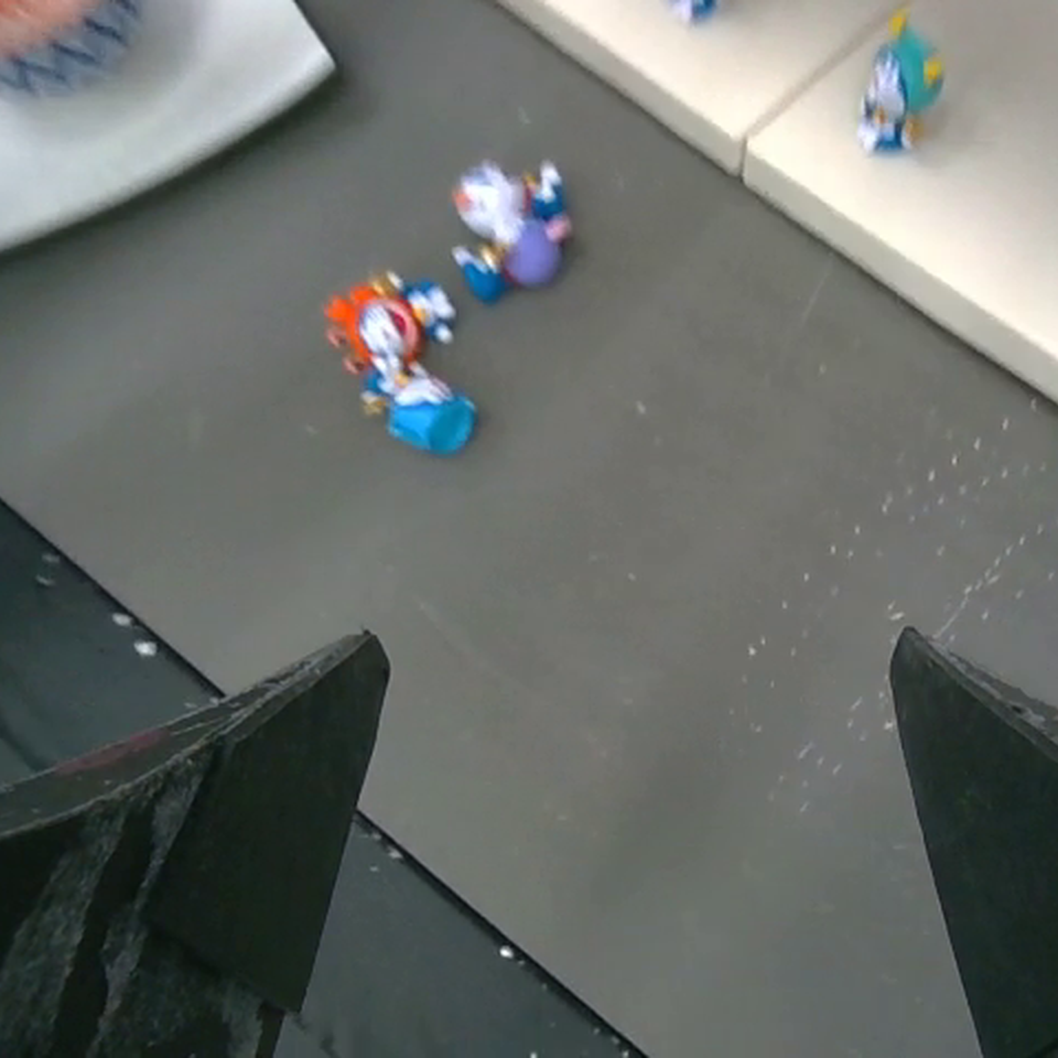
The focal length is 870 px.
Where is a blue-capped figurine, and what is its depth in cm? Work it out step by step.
Location: (907, 78)
Opposite edges: (871, 76), (937, 96)
Size in the image = √((937 - 871)² + (96 - 76)²) = 69 px
True size ≈ 2.7 cm
Depth = focal length · true size / size in the image = 870 · 2.7 / 69 = 34.0 cm
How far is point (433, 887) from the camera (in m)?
0.31
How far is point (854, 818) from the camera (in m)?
0.31
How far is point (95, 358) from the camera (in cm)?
38.7
